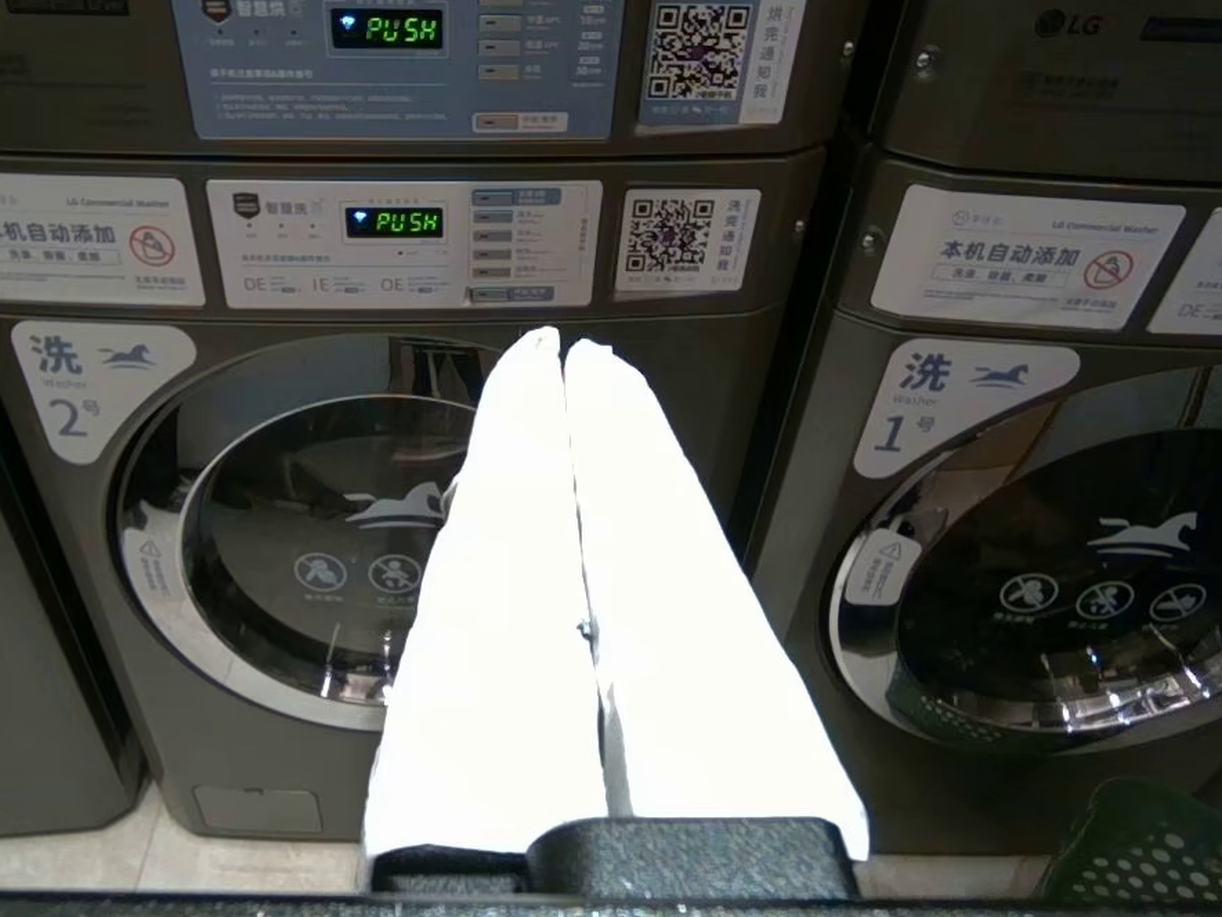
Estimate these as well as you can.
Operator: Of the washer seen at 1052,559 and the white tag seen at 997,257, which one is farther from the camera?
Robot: washer
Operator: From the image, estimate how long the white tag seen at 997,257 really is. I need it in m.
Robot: 0.193
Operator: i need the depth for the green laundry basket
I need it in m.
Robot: 1.032
